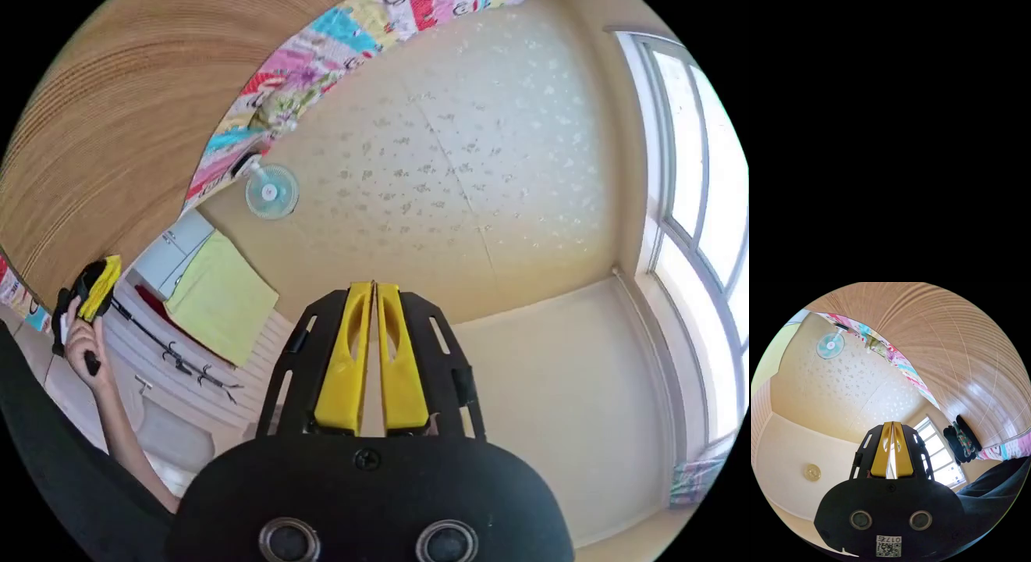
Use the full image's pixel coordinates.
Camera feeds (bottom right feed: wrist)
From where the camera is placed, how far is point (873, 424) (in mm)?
1526

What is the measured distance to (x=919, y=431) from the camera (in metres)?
1.993

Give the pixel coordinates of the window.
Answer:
(937, 454)

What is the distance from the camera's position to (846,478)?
1259 millimetres
